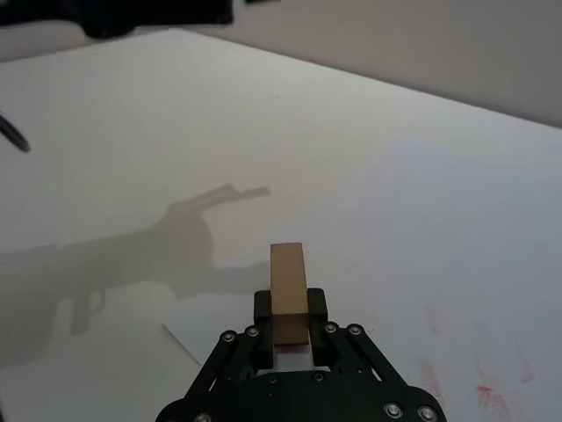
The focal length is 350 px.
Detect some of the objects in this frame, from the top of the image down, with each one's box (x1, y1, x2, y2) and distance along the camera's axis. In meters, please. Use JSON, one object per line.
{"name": "white paper sheet", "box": [266, 142, 562, 422], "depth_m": 0.235}
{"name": "white paper sheet", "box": [165, 295, 313, 371], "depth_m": 0.199}

